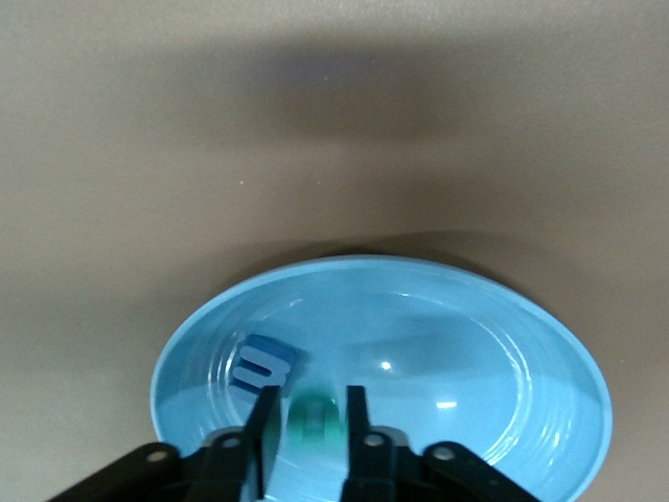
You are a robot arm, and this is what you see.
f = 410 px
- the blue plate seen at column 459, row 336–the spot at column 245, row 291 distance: 90mm
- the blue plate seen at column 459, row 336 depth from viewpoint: 170mm
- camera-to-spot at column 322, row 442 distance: 193mm
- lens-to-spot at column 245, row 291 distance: 145mm
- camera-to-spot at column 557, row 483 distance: 188mm
